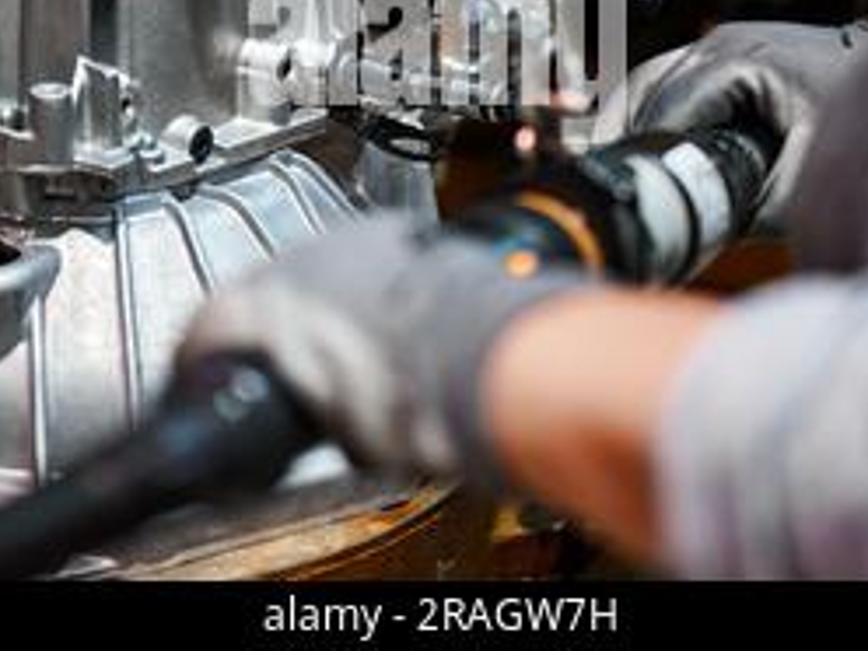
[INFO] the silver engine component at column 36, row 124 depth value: 6 feet
